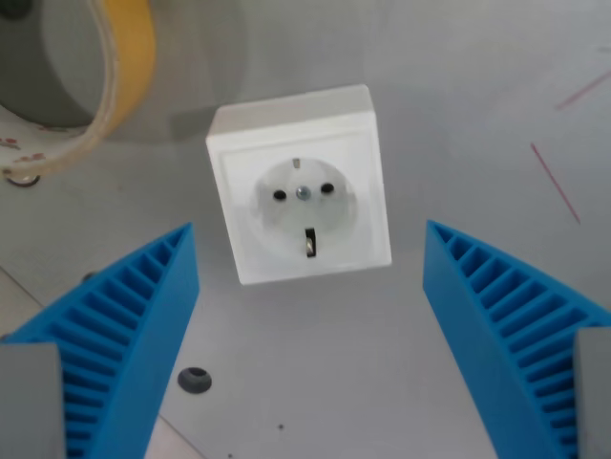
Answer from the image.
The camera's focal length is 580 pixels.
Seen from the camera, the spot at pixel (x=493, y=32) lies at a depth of 23.3 cm.
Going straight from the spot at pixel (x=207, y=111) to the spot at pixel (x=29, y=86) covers 7.4 cm.
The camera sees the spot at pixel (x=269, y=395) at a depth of 31.3 cm.
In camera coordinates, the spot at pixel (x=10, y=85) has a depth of 24.2 cm.
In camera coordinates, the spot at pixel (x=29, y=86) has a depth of 24.2 cm.
